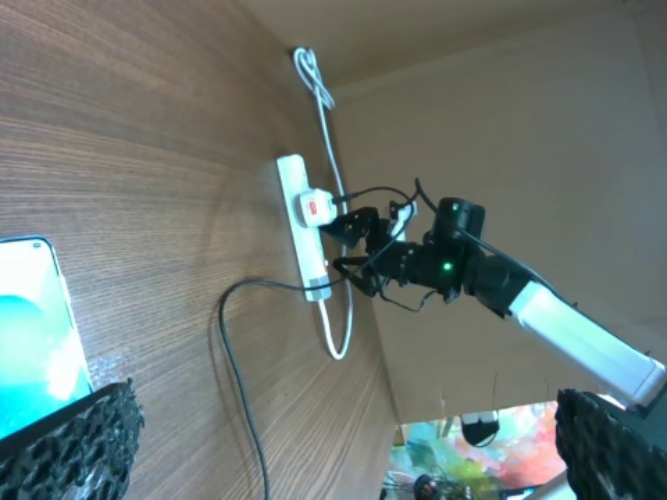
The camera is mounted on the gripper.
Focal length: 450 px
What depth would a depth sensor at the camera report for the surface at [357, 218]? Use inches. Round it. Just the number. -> 25
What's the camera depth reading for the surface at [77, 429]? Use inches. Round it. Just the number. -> 3
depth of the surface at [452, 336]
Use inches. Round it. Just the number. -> 38
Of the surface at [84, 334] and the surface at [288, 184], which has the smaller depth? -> surface at [84, 334]
